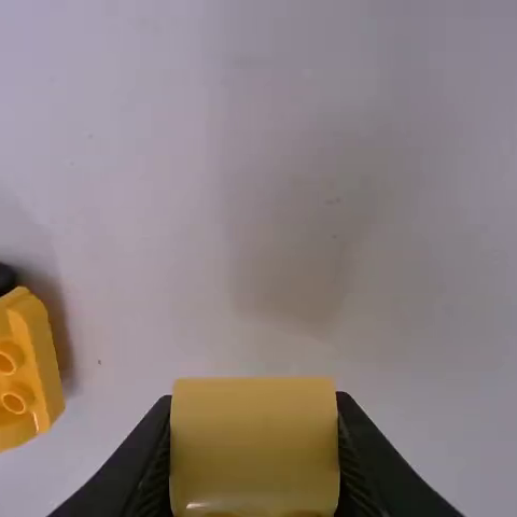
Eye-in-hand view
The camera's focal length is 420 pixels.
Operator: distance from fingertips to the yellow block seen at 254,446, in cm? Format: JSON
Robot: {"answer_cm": 2}
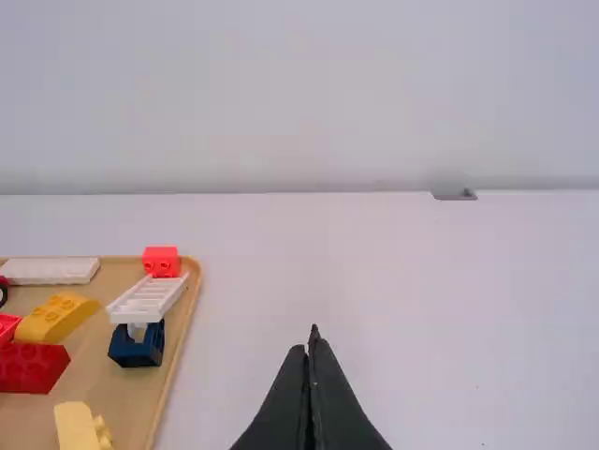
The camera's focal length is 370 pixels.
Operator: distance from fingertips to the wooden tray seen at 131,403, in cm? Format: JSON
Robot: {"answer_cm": 25}
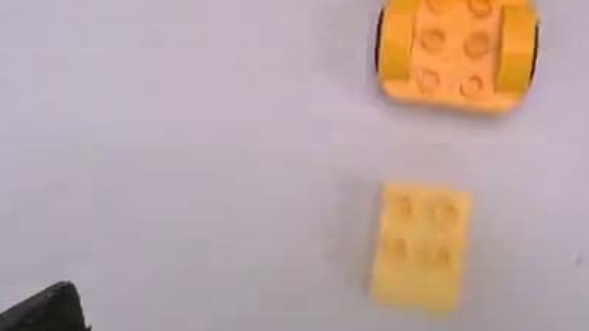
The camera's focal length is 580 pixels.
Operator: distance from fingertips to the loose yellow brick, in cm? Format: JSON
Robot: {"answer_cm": 12}
